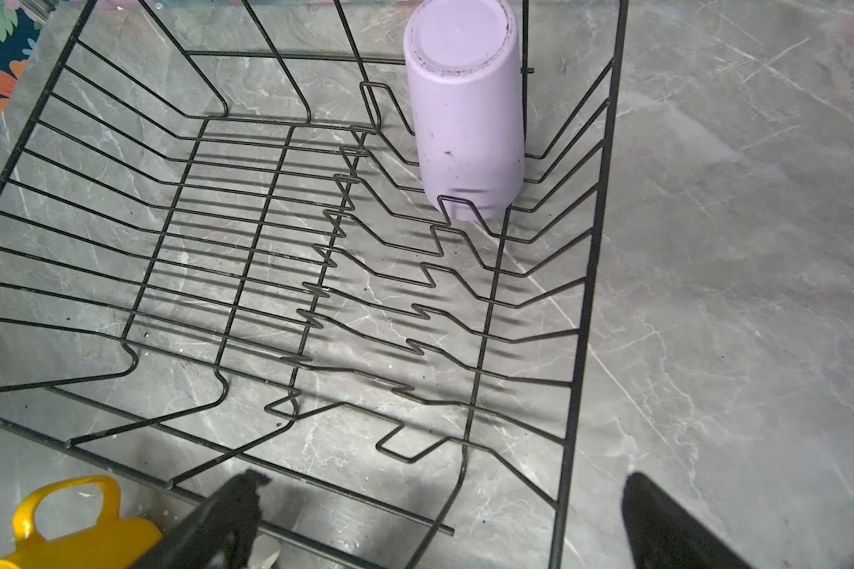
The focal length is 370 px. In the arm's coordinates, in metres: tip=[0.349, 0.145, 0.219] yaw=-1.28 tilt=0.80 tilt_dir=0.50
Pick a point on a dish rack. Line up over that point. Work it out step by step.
Dish rack: at (241, 302)
Spot straight below the gripper: (489, 434)
Gap right in the picture ~ -0.230 m
Gap up in the picture ~ 0.110 m
Picture right, in the arm's axes = (cos(yaw), sin(yaw)) = (cos(-1.28), sin(-1.28)) = (0.287, -0.958)
Picture up, in the arm's axes = (-sin(yaw), cos(yaw)) = (0.958, 0.287)
Move = gap right * picture right + gap up * picture up = -0.230 * (0.287, -0.958) + 0.110 * (0.958, 0.287) = (0.039, 0.252) m
New position = tip + move = (0.349, 0.145) + (0.039, 0.252) = (0.388, 0.397) m
Length of the move = sqrt(0.039**2 + 0.252**2) = 0.255 m
Already lined up (within 0.02 m)? 0.255 >= 0.02, so no
